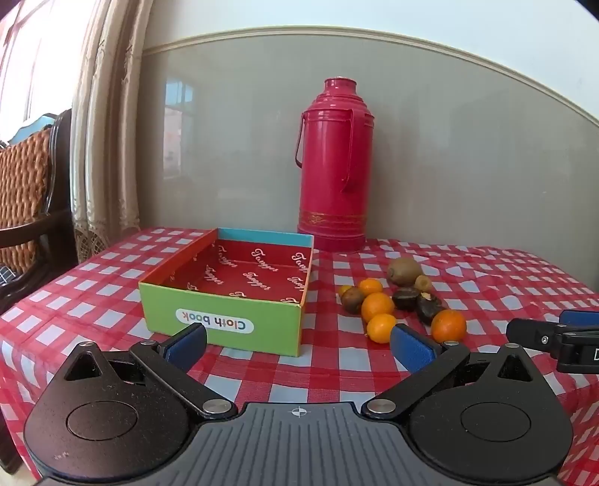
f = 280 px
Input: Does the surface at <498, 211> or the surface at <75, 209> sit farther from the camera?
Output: The surface at <498, 211>.
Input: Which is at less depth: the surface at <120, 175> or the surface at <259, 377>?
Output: The surface at <259, 377>.
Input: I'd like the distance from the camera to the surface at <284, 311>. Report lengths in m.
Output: 0.239 m.
